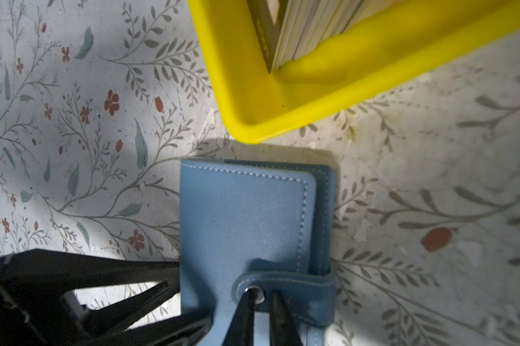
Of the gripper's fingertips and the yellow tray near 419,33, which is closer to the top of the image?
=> The yellow tray near 419,33 is nearer the top of the image than the gripper's fingertips.
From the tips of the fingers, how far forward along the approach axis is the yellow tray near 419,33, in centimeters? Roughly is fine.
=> In the gripper's forward direction, the gap from the tips to the yellow tray near 419,33 measures 3 centimeters.
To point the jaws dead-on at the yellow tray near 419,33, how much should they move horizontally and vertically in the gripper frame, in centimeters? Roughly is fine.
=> The sideways and vertical offset from the gripper's axis to the yellow tray near 419,33 is 6 centimeters to the right and 10 centimeters up.
